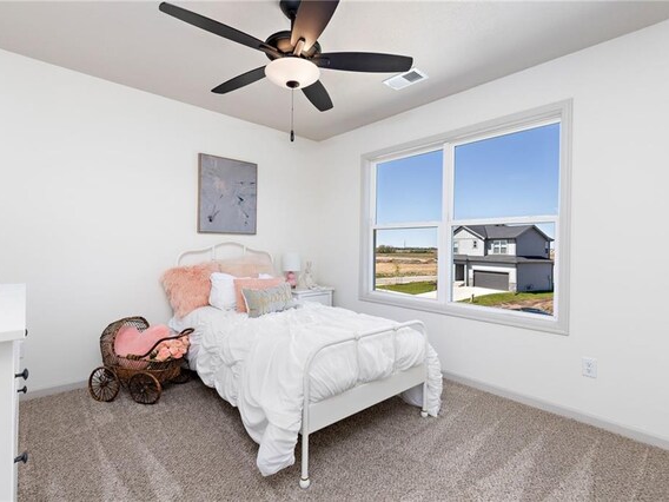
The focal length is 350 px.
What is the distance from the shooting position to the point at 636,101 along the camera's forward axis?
223 cm

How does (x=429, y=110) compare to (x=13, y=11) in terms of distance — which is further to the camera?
(x=429, y=110)

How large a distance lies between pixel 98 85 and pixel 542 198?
3.79 metres

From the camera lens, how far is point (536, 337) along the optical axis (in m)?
2.66

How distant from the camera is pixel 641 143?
87.2 inches

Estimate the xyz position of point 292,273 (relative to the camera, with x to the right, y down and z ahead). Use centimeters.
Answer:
(-50, 28, 420)

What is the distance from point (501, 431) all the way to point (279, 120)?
3.50 m

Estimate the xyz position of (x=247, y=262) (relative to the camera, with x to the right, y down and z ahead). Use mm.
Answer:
(-956, 124, 3850)

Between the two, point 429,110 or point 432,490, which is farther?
point 429,110

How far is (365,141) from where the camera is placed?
158 inches

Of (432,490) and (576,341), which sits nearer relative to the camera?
(432,490)

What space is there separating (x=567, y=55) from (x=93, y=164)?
12.4ft

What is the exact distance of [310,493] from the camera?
5.61 ft

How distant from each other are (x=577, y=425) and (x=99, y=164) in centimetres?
417

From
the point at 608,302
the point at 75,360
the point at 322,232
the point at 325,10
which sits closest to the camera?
the point at 325,10

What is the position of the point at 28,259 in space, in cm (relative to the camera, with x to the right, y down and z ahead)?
(-233, 7, 266)

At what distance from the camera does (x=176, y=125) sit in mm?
3393

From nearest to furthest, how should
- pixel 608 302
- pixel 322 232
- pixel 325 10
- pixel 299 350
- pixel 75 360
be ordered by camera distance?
pixel 325 10 < pixel 299 350 < pixel 608 302 < pixel 75 360 < pixel 322 232

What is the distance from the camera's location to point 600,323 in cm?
237

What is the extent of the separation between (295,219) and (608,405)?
3425mm

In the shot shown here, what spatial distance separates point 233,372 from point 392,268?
2219mm

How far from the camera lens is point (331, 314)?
113 inches

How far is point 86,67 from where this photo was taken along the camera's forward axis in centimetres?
278
